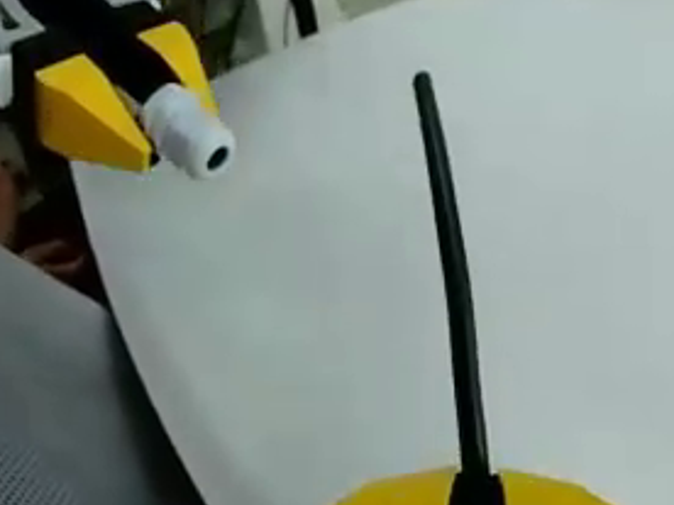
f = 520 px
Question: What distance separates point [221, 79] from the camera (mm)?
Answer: 606 mm

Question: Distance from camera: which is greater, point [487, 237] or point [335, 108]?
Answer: point [335, 108]

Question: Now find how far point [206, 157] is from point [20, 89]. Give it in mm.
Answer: 77 mm

